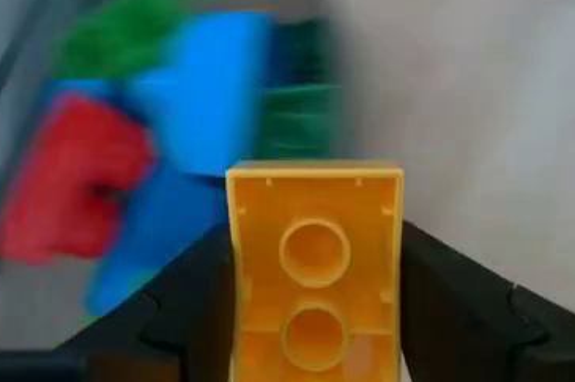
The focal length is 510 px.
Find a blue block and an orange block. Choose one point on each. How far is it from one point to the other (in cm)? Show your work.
Blue block: pixel (196, 96), depth ≈ 19.4 cm
Orange block: pixel (314, 211), depth ≈ 9.0 cm
Offset in the image plane ≈ 4.6 cm
Depth offset = 19.4 - 9.0 = 10.4 cm
Distance = sqrt(offset in the image plane^2 + depth offset^2) = sqrt(4.6^2 + 10.4^2) = 11.4 cm
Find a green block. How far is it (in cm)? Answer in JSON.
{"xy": [112, 49], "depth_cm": 21.8}
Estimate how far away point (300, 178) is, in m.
0.090
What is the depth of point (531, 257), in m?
0.201
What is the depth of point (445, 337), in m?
0.075
